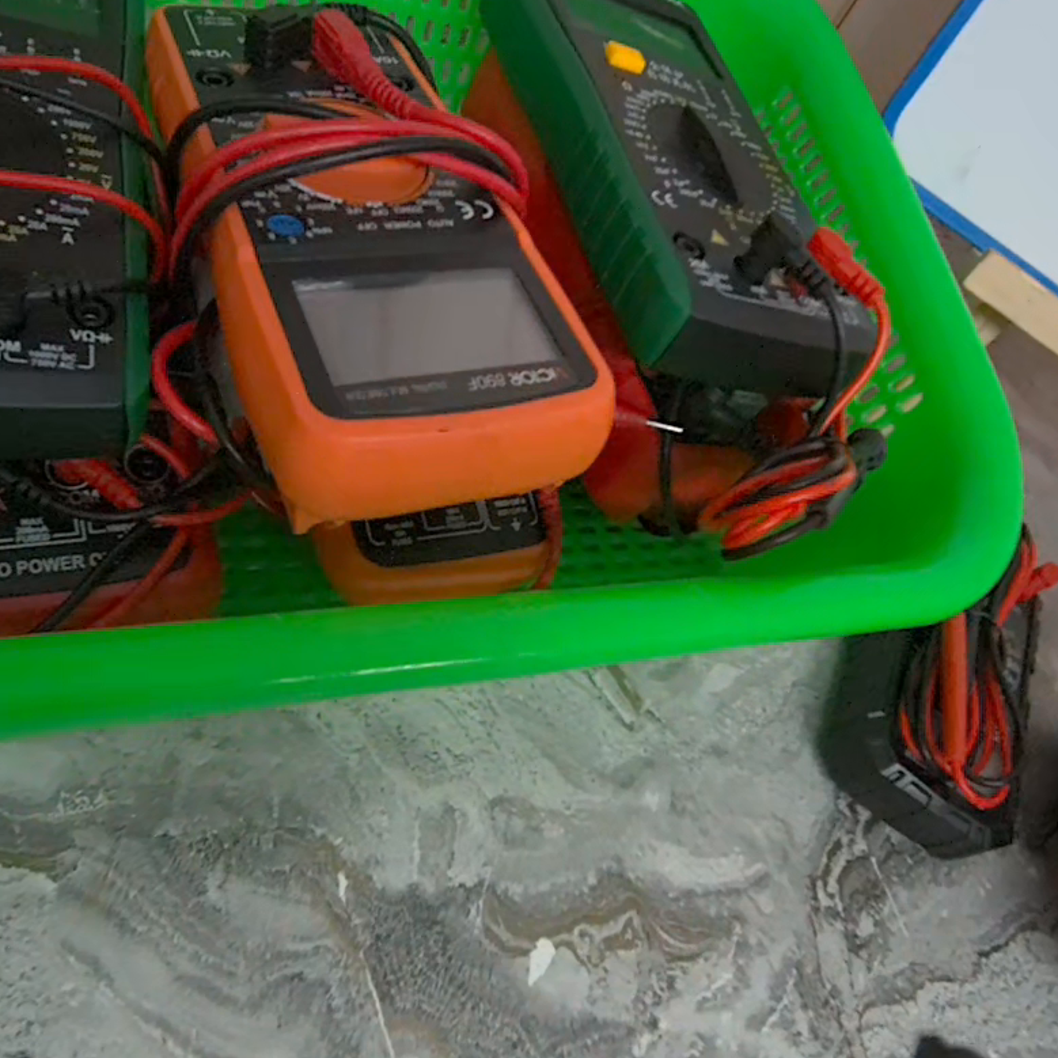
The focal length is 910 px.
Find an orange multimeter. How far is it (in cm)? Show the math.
Position in the image: (474, 546)
Edges: (324, 573), (555, 536)
Span in pixels = √((555 − 324)² + (573 − 536)²) = 234 px
True span ≈ 6.9 cm
Depth = focal length × true span ÷ span in pixels = 910 × 6.9 ÷ 234 = 26.8 cm
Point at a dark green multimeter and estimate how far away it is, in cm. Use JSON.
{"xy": [691, 219], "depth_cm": 25.0}
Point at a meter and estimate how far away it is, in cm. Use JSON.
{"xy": [3, 366], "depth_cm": 19.1}
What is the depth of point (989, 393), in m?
0.279
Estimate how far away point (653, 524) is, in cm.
31.1
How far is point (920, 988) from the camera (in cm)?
30.6
